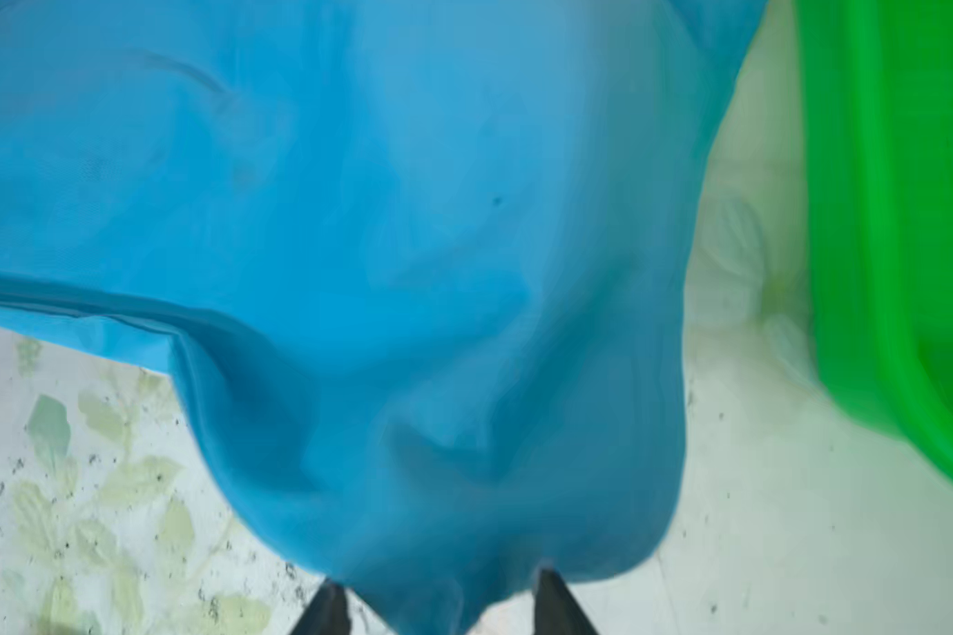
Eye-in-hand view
Q1. left or right: the blue cloth located at (x=299, y=150) position relative to gripper in the image?
A1. Left.

Q2. Looking at the photo, should the gripper move up or down to increase its distance from the blue cloth located at (x=299, y=150)?
A2. Down.

Q3. Looking at this image, if the gripper moves 400 millimeters forward, will the fingertips stop short of the blue cloth located at (x=299, y=150)? Write 1 for yes and 0 for no.
A3. 0

